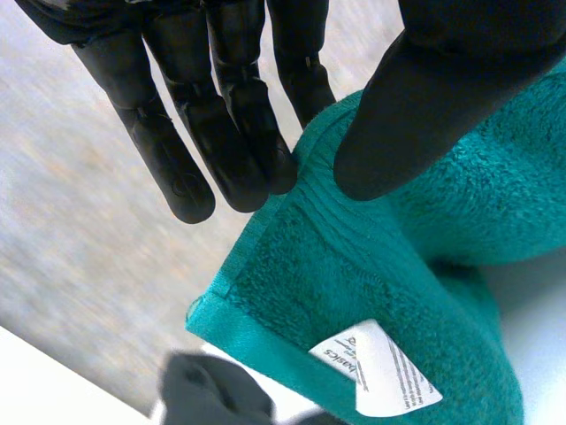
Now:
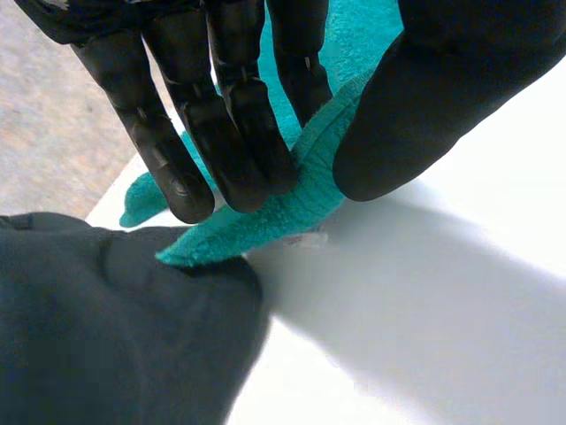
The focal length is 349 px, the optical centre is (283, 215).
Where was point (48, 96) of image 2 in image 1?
[203, 239]
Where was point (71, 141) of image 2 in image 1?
[213, 273]
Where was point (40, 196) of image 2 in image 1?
[185, 315]
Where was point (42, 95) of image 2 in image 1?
[200, 239]
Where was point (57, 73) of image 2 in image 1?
[213, 223]
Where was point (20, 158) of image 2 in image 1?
[177, 286]
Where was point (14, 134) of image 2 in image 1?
[177, 268]
